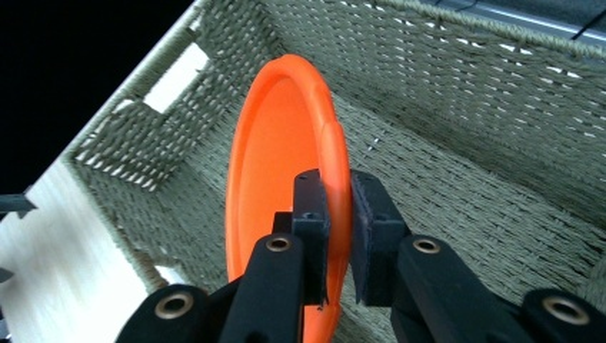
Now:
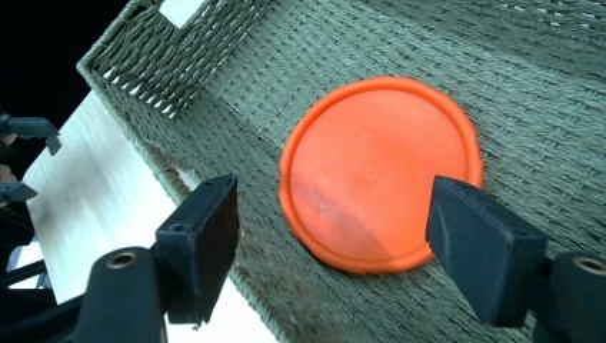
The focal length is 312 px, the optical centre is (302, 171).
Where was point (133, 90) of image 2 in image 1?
[115, 172]
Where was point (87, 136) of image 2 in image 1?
[61, 199]
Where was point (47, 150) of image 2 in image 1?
[15, 214]
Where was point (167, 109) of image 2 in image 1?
[148, 183]
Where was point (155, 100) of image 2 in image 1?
[135, 177]
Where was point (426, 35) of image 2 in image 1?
[389, 129]
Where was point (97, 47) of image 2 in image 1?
[82, 140]
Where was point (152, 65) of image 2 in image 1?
[134, 147]
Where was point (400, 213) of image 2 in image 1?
hidden
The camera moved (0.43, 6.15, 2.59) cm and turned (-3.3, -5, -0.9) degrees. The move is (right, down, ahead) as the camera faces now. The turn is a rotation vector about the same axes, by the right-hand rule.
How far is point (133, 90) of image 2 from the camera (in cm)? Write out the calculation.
In image 1: (115, 172)
Lens distortion: small
Corrected for the turn = (115, 172) rotated by (3.3, 5, 0.9) degrees = (150, 152)
Disparity in y = 152 − 90 = 62 px
Pixels from centre = 152 − 171 = -19 px
Depth = (focal length × move down − pixels from centre × move ahead) ÷ disparity = (312 × 6.15 − (-19) × 2.59) ÷ 62 = (1918.8 − (-49.21)) ÷ 62 = 1968.01 ÷ 62 = 31.7 cm
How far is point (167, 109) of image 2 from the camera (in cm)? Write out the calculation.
In image 1: (148, 183)
Lens distortion: small
Corrected for the turn = (148, 183) rotated by (3.3, 5, 0.9) degrees = (181, 163)
Disparity in y = 163 − 109 = 54 px
Pixels from centre = 163 − 171 = -8 px
Depth = (focal length × move down − pixels from centre × move ahead) ÷ disparity = (312 × 6.15 − (-8) × 2.59) ÷ 54 = (1918.8 − (-20.72)) ÷ 54 = 1939.52 ÷ 54 = 35.9 cm
